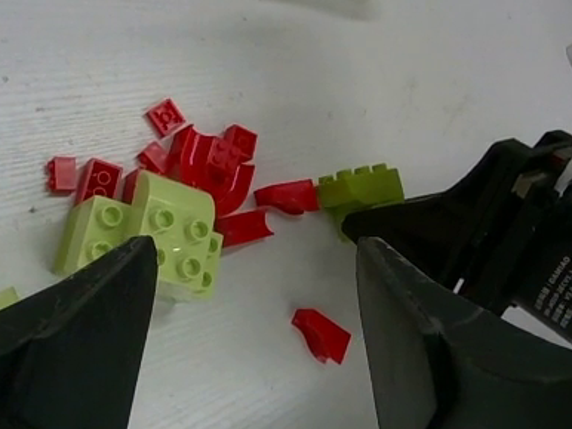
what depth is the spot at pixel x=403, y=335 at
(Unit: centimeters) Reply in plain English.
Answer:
The spot at pixel x=403, y=335 sits 10.0 centimeters from the camera.
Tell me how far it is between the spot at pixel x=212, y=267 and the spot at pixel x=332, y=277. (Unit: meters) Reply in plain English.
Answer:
A string stretched from the spot at pixel x=212, y=267 to the spot at pixel x=332, y=277 would measure 0.111 meters.
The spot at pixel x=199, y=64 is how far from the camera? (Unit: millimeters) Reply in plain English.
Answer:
The depth of the spot at pixel x=199, y=64 is 326 millimeters.
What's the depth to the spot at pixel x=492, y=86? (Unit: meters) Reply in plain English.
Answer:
Measured from the camera, the spot at pixel x=492, y=86 is 0.498 meters away.
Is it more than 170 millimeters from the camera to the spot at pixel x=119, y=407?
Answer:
no
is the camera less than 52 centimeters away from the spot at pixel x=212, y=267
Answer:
yes
